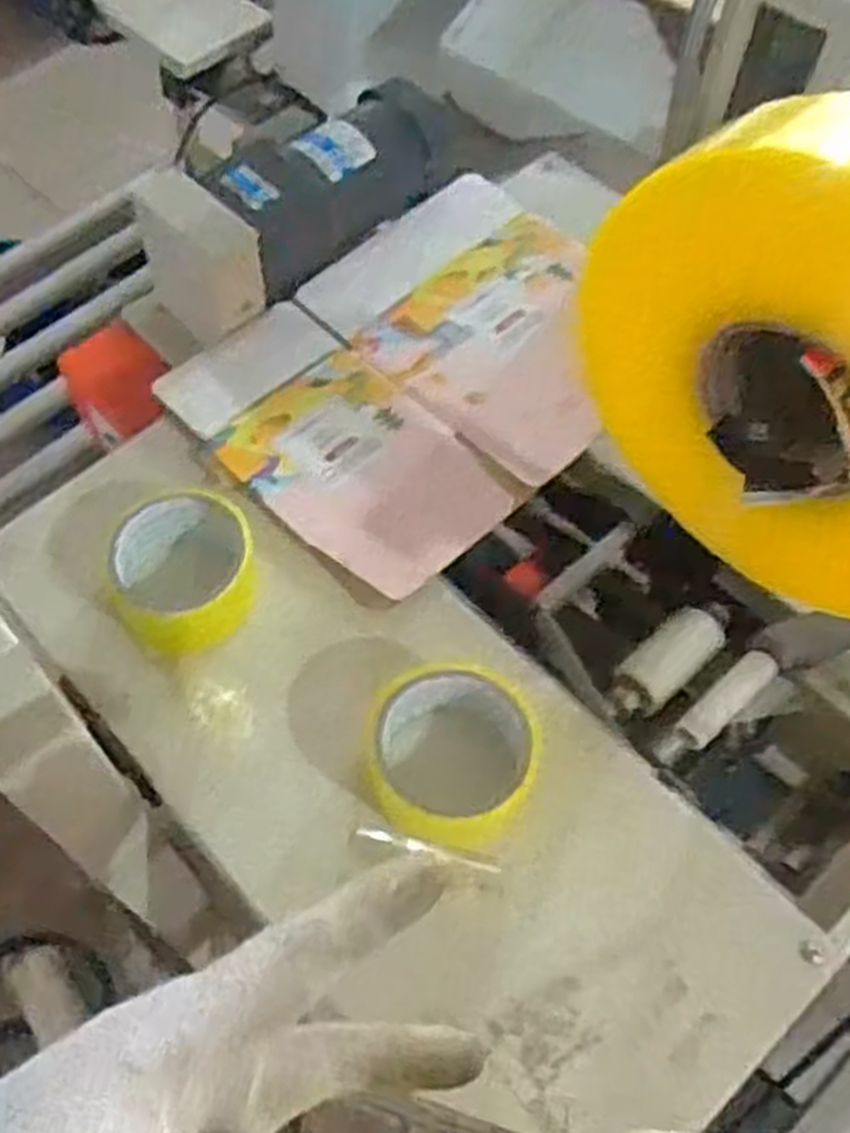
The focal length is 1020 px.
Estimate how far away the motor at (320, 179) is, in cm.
79.2
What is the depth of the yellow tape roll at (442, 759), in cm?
57.6
